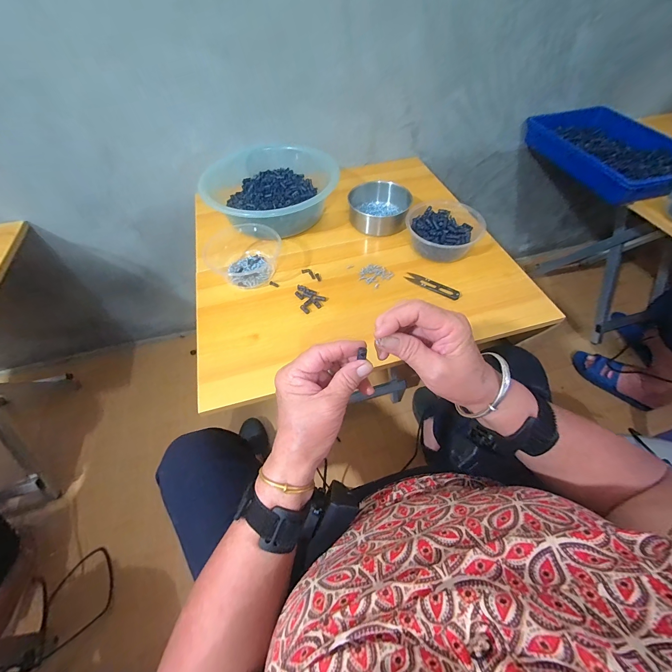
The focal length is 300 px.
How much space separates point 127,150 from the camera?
632 mm

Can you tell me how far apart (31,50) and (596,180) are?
1045 mm

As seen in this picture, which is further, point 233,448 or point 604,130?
point 604,130

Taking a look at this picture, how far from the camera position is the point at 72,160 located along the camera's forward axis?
2.046 feet

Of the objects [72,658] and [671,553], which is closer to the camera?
[671,553]

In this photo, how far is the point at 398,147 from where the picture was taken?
750 mm

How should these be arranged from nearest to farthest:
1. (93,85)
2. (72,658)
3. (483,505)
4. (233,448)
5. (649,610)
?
(649,610), (483,505), (233,448), (93,85), (72,658)

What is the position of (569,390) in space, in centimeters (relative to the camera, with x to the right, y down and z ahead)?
(67.6, 15.6, 87.8)

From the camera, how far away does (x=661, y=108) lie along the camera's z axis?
747 mm

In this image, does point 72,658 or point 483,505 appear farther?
point 72,658

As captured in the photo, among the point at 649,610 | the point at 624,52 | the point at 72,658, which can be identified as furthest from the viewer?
the point at 624,52

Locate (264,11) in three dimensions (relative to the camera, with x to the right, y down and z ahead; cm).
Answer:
(-12.8, -57.8, 54.1)

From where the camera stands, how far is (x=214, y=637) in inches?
8.49

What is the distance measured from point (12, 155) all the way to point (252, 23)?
20.59 inches

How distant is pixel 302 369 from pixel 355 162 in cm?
69.5

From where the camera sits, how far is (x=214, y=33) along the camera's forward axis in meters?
0.544

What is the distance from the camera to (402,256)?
618 millimetres

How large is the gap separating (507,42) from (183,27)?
63.0 cm

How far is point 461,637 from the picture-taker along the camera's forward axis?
15.8 centimetres

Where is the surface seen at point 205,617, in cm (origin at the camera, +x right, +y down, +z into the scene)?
(-9.6, 20.6, 22.2)

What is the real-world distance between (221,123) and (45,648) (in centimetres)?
113.3

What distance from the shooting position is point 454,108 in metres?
0.712

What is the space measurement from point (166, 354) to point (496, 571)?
108.6 centimetres
